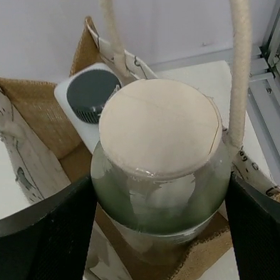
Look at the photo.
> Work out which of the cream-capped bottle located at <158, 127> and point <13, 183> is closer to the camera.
cream-capped bottle located at <158, 127>
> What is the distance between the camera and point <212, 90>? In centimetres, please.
38.3
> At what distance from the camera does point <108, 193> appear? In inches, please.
4.6
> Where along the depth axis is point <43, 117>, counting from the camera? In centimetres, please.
26.5
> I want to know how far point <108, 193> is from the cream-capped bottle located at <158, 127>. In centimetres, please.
4.0
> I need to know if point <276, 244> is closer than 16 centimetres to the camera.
Yes
